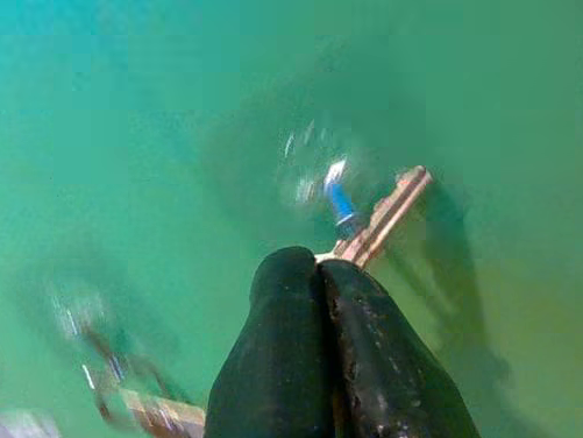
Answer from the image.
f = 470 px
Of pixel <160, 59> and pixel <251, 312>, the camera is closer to pixel <251, 312>.
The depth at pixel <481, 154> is 10.0 cm.
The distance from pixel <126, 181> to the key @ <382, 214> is 7.3 cm.
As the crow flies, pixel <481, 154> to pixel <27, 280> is 15.5 cm.
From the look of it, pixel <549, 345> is 11.4 cm from the camera.
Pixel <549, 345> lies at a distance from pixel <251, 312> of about 7.9 cm.
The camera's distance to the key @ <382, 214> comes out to 11.0 cm.
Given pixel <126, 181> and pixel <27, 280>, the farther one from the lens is pixel <27, 280>.
